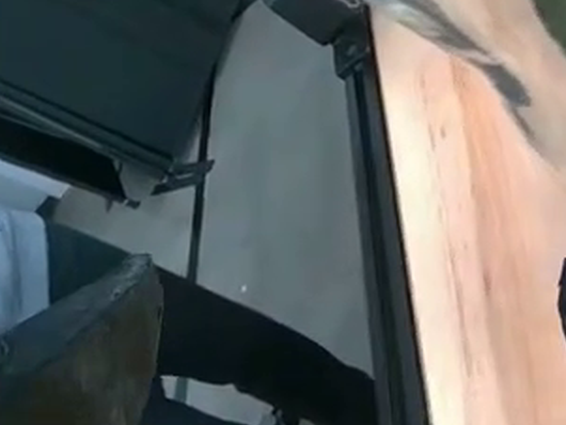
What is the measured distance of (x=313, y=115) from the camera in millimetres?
1910

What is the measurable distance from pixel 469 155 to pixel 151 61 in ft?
7.822

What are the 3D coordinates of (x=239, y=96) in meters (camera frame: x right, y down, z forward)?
(-0.168, -0.461, 2.409)

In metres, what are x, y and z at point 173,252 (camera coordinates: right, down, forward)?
(-0.399, 0.147, 2.289)

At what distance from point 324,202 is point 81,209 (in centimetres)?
213.8

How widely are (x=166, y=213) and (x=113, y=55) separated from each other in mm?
657

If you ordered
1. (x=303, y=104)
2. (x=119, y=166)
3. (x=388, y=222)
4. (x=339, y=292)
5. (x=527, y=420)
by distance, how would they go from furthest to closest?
(x=119, y=166) → (x=303, y=104) → (x=339, y=292) → (x=388, y=222) → (x=527, y=420)

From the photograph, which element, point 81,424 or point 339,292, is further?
point 339,292

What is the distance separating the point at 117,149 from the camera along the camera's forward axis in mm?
2423

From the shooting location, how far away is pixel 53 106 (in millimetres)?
2258

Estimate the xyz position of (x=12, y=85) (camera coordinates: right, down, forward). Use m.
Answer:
(-0.958, -0.452, 2.176)

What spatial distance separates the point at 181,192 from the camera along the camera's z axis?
2470 millimetres

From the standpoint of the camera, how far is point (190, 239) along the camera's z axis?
2.220 meters

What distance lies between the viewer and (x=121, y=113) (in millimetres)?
2407

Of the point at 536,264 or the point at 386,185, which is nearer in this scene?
the point at 536,264

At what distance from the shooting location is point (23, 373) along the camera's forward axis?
0.068 meters

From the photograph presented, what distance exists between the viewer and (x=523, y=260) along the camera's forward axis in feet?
0.657

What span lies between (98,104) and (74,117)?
107mm

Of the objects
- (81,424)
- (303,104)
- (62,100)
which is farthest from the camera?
(62,100)

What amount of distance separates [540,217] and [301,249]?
1489 mm

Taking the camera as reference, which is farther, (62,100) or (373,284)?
(62,100)

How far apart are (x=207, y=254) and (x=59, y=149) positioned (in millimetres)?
989

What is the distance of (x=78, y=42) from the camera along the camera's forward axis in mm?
2296
